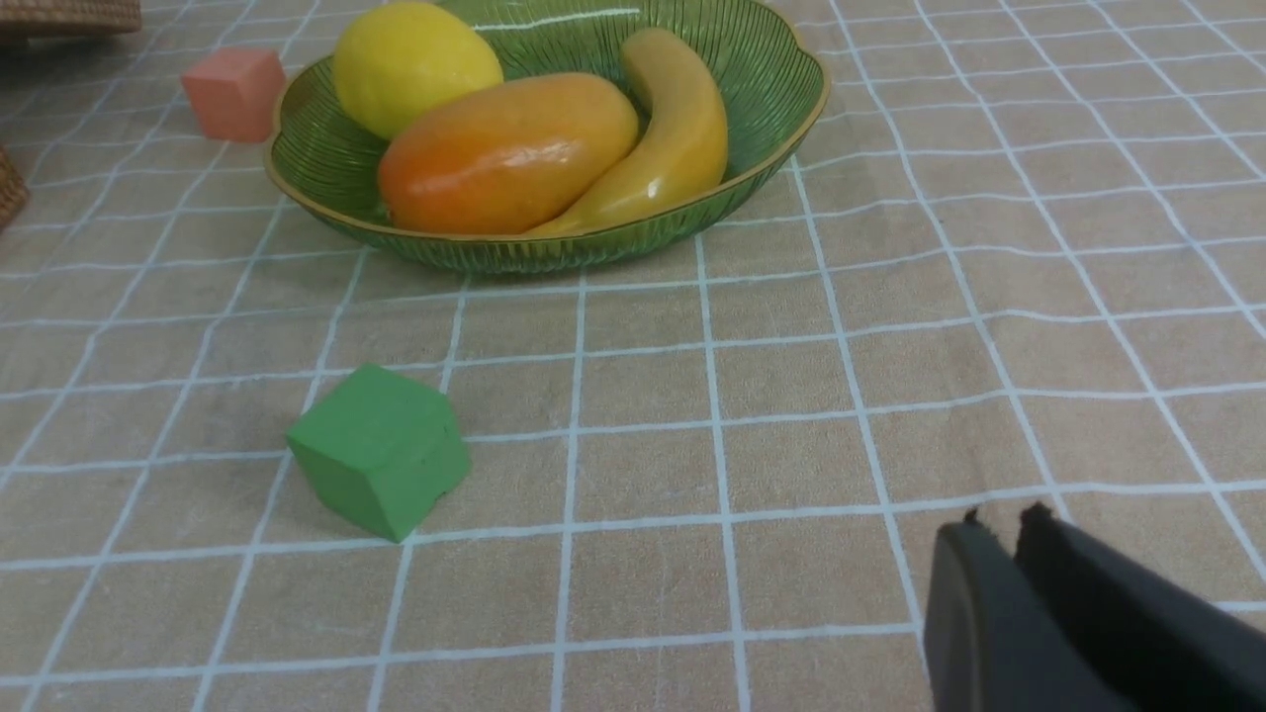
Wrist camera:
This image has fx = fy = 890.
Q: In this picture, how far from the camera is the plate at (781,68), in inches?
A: ~16.7 inches
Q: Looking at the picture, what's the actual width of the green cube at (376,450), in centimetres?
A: ~5.1 centimetres
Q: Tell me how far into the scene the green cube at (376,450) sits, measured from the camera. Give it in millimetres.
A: ~255 millimetres
